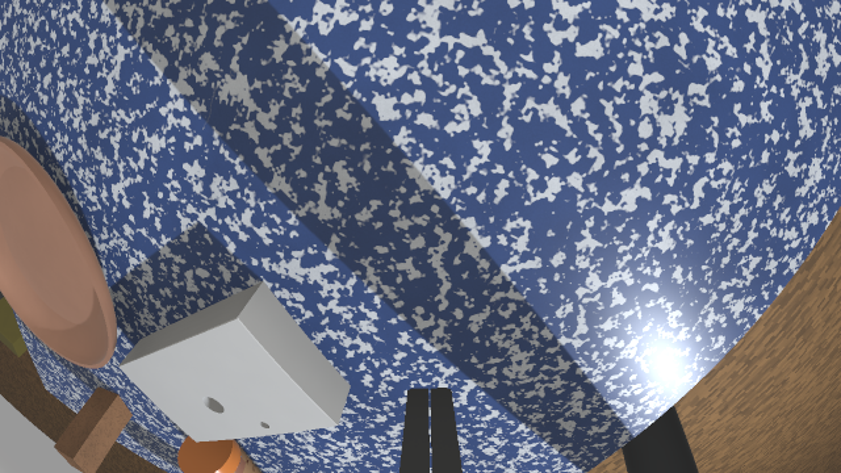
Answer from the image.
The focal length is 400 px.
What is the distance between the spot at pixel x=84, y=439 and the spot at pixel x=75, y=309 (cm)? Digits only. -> 13.2
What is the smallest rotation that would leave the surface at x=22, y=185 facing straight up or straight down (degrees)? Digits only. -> 0
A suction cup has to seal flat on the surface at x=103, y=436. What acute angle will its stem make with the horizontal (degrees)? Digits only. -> 0
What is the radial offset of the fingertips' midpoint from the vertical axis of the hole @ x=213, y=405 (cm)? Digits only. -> 17.1
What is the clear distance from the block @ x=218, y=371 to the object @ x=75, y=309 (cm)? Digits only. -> 1.1
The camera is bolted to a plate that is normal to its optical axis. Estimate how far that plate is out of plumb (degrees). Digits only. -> 61
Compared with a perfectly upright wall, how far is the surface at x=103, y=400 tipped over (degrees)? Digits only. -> 0
